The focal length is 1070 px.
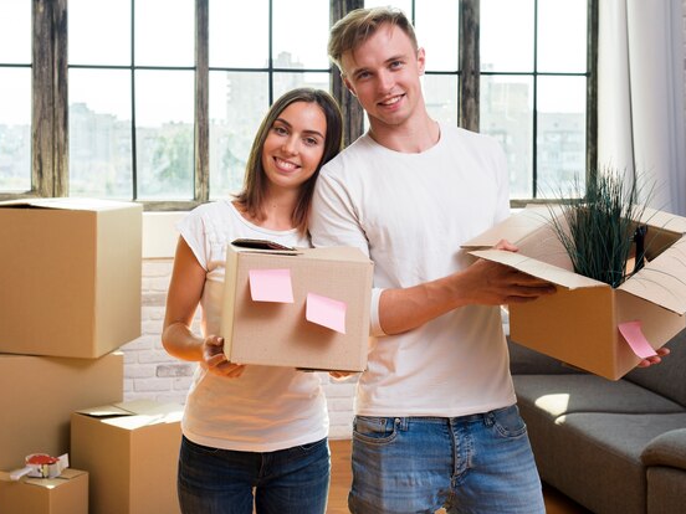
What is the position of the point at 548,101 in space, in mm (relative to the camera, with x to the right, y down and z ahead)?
(1034, -784, 5407)

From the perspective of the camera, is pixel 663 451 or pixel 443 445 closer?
pixel 443 445

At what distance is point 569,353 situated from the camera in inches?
76.4

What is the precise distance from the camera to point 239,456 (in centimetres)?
212

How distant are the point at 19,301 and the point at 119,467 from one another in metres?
0.71

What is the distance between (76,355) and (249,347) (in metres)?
2.20

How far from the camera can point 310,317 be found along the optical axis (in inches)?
71.6

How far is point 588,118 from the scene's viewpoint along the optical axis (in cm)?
543

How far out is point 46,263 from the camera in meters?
3.82

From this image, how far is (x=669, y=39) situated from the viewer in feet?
16.6

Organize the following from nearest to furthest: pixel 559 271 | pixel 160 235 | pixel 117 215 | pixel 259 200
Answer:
pixel 559 271 < pixel 259 200 < pixel 117 215 < pixel 160 235

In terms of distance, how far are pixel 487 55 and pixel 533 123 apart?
1.37 ft

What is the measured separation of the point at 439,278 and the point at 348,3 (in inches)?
134

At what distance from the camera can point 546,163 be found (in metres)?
5.43

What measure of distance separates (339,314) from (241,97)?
3.42 metres

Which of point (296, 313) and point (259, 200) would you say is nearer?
point (296, 313)

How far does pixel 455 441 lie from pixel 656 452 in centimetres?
158

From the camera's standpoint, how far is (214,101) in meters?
5.09

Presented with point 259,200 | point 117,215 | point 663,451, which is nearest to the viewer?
point 259,200

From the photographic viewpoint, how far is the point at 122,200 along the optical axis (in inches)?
197

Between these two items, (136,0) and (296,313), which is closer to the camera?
(296,313)

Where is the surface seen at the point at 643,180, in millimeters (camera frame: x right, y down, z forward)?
(1371, -349, 4911)

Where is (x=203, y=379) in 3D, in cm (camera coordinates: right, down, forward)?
(-29, 25, 220)
